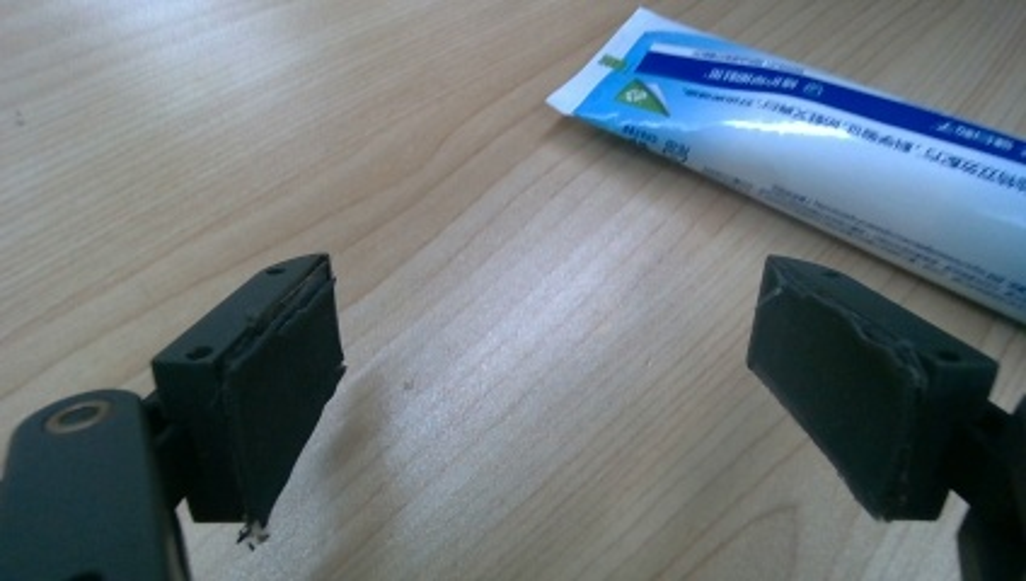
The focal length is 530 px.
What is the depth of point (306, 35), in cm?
17.2
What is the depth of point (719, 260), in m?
0.140
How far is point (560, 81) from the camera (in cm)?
16.8
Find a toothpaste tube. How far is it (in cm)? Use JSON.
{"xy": [898, 175], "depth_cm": 12.1}
